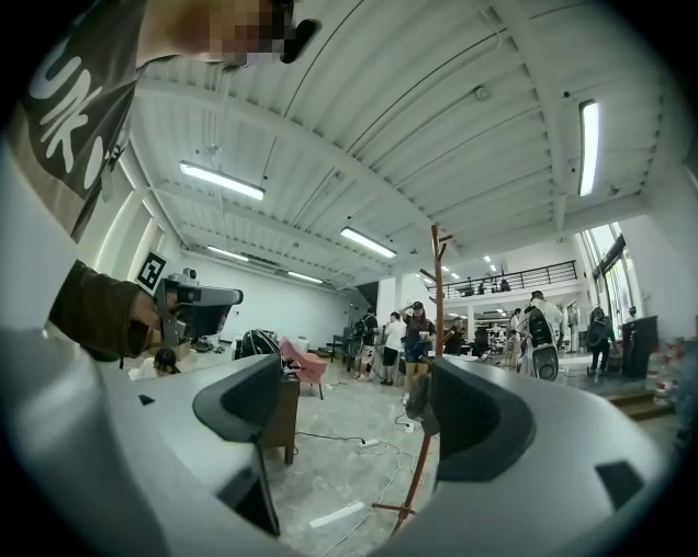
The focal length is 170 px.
pixel (x=384, y=334) rearward offset from pixel (x=402, y=390): 0.73 m.
coat stand position in the image: (x=439, y=317)
d(pixel (x=206, y=364), pixel (x=416, y=330)): 4.07 m.
